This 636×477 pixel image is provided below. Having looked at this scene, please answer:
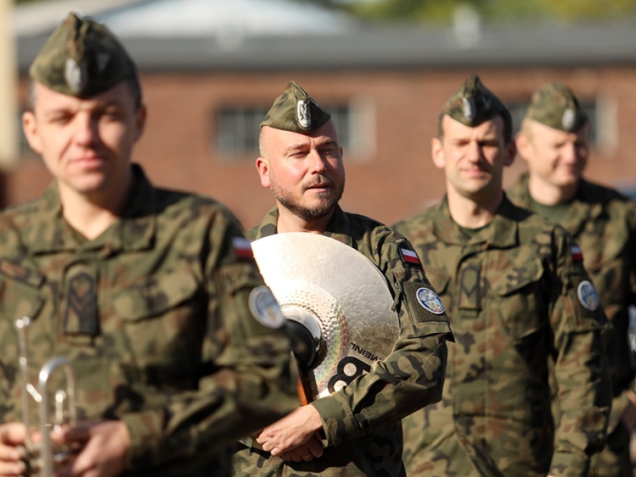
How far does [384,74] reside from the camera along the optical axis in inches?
2538

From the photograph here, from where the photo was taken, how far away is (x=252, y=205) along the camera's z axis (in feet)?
209

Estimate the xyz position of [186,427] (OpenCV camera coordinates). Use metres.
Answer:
(-0.29, 0.42, 5.43)

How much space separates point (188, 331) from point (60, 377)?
1.00ft

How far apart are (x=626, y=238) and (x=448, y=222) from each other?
5.31ft

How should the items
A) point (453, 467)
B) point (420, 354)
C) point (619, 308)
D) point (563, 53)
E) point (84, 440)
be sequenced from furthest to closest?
point (563, 53), point (619, 308), point (453, 467), point (420, 354), point (84, 440)

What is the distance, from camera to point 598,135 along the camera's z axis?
66137 millimetres

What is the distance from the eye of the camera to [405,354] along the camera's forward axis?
25.7 ft

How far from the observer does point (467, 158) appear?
9.73m

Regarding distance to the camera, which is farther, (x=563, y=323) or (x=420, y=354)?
(x=563, y=323)

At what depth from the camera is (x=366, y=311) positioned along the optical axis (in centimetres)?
794

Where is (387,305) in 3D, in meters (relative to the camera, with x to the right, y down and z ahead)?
(0.23, 0.22, 7.96)

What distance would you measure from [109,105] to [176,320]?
514 mm

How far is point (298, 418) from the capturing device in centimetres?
770

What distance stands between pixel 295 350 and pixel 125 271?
92.8 inches

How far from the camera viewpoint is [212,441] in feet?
18.0

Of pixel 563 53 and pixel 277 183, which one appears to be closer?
pixel 277 183

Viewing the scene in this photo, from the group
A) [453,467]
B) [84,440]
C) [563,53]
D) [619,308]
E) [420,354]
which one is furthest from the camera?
[563,53]

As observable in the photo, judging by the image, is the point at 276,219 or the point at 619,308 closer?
the point at 276,219

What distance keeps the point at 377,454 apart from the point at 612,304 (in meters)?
3.31

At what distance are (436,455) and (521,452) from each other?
327 millimetres

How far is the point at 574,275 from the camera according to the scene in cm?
943

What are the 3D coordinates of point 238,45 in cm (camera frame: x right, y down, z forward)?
(-207, -506, 6402)
